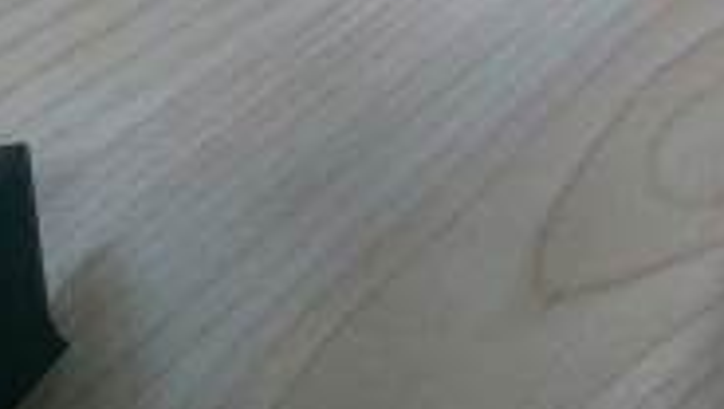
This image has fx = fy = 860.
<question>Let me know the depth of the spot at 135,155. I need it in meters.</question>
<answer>0.107 m</answer>
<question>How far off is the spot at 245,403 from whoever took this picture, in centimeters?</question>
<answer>9.6 cm</answer>
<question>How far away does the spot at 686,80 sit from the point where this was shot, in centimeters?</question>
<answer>11.0 cm</answer>
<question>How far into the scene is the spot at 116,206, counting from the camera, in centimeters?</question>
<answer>10.5 cm</answer>
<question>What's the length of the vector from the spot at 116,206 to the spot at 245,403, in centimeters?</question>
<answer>2.9 cm</answer>
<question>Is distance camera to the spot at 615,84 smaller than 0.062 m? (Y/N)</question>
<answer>N</answer>
